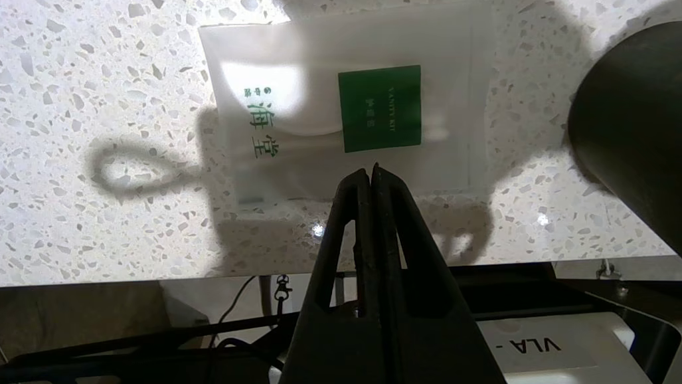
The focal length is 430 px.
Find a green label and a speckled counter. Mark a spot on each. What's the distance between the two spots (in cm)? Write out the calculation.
Green label: at (348, 101), depth: about 15.3 cm
Speckled counter: at (9, 94), depth: about 15.4 cm
Gap in the image plane: about 12.1 cm
Depth gap = 15.4 - 15.3 = 0.1 cm
Straight-line distance = sqrt(gap in the image plane^2 + depth gap^2) = sqrt(12.1^2 + 0.1^2) = 12.1 cm
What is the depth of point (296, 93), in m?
0.15
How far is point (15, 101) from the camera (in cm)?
15.5
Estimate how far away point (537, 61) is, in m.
0.15
